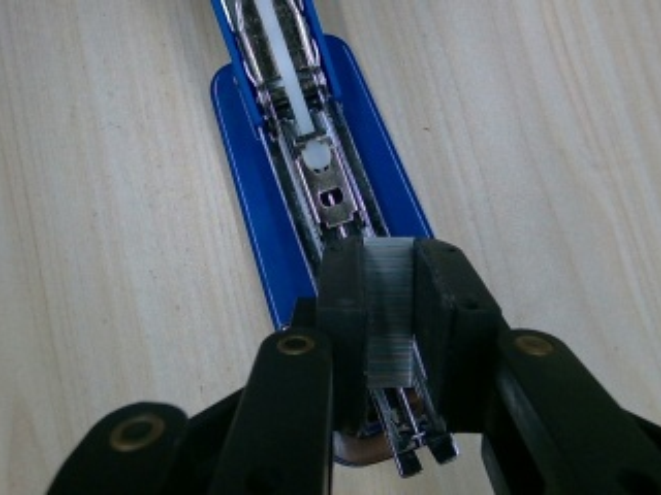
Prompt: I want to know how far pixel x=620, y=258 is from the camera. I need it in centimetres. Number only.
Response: 14.8

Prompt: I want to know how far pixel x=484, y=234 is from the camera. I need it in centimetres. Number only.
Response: 14.9

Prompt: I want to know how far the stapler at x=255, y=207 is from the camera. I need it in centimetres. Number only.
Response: 13.7

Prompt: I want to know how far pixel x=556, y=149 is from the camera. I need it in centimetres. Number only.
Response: 15.2

